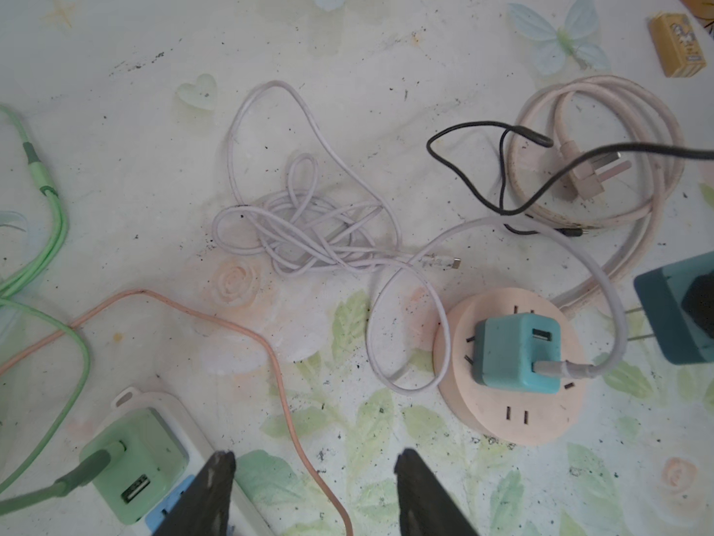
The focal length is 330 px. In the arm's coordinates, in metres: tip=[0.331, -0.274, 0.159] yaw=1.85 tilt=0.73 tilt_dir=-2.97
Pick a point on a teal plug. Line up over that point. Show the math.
Teal plug: pixel (515, 340)
Where the gripper would land: (295, 419)
Error right in the image ≈ 0.125 m
Error up in the image ≈ 0.043 m
Image right, in the arm's axes = (cos(yaw), sin(yaw)) = (cos(1.85), sin(1.85)) = (-0.276, 0.961)
Image up, in the arm's axes = (-sin(yaw), cos(yaw)) = (-0.961, -0.276)
Move = error right × image right + error up × image up = 0.125 × (-0.276, 0.961) + 0.043 × (-0.961, -0.276) = (-0.076, 0.108) m
Goal = tip + move = (0.331, -0.274) + (-0.076, 0.108) = (0.255, -0.166) m
Distance to move = √((-0.076)² + 0.108²) = 0.132 m
Lined up before the move (within 0.02 m)? 0.132 ≥ 0.02, so no
